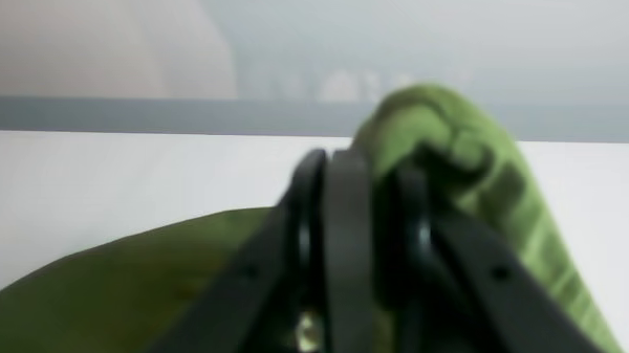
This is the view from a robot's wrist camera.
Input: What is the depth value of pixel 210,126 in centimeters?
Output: 67.6 cm.
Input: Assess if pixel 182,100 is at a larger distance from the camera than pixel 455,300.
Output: Yep.
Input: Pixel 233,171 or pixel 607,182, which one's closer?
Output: Pixel 607,182.
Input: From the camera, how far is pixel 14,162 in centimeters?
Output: 62.4 cm.
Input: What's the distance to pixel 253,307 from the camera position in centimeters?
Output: 7.7 cm.
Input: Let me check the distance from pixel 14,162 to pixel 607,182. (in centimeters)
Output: 58.2 cm.
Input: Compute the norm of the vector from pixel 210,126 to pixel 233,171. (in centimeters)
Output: 12.4 cm.
